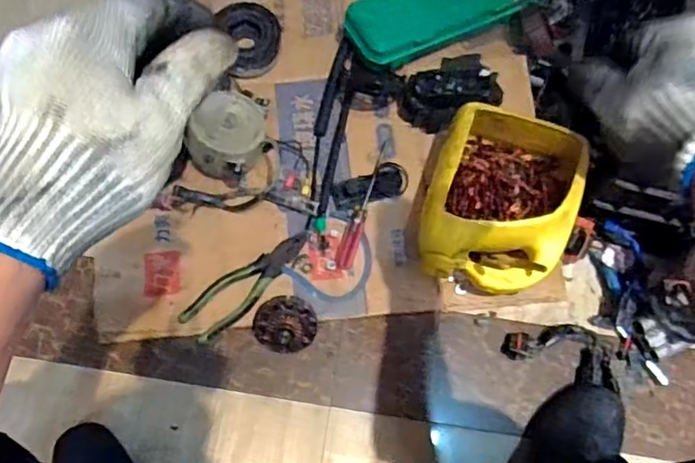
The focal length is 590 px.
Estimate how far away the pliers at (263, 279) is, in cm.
78.1
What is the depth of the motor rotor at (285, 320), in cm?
75.9
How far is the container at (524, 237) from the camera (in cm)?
77.1
